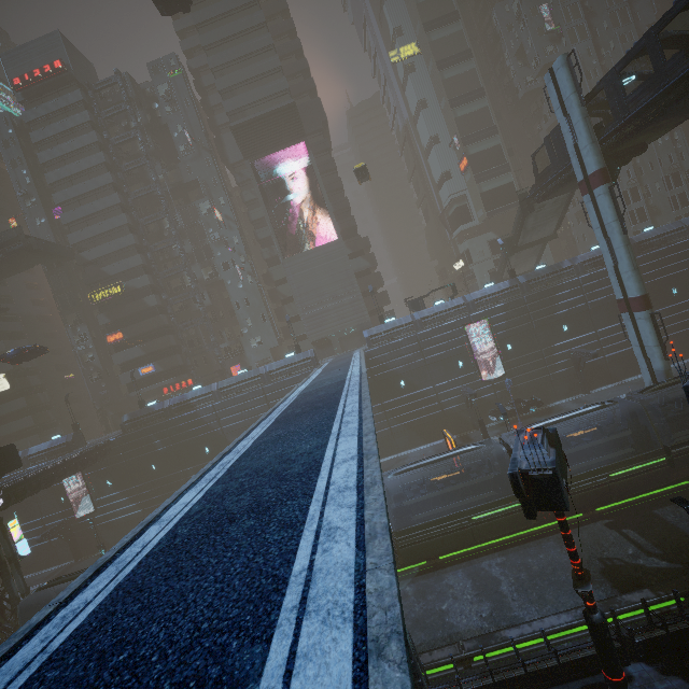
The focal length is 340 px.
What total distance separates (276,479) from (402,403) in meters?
32.3

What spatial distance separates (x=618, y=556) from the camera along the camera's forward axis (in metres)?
17.8

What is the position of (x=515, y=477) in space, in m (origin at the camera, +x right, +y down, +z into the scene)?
(4.59, 3.57, 9.26)

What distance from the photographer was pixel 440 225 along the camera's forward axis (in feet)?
213

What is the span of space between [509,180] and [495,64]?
1023 inches

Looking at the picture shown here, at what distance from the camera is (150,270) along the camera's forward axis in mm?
50438

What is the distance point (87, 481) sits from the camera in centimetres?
4009

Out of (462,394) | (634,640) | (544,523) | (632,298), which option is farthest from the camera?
(462,394)

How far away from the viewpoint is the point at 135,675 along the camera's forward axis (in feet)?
9.91

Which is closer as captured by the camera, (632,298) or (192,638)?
(192,638)

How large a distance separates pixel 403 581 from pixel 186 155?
57527 mm

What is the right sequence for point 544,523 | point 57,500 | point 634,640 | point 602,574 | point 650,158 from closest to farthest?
point 634,640 < point 602,574 < point 544,523 < point 57,500 < point 650,158

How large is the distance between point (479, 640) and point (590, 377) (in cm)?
3131

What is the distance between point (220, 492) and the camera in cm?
711

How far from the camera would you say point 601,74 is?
160ft

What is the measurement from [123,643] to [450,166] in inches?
2516

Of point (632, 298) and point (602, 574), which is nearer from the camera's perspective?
point (602, 574)

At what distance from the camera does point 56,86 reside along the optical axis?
47906mm

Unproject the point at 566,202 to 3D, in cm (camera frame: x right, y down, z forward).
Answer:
(2303, -1467, 3569)

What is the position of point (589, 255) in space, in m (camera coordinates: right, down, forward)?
(26.30, -9.54, 37.00)

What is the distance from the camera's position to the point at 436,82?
5347cm

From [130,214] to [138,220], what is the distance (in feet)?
9.30
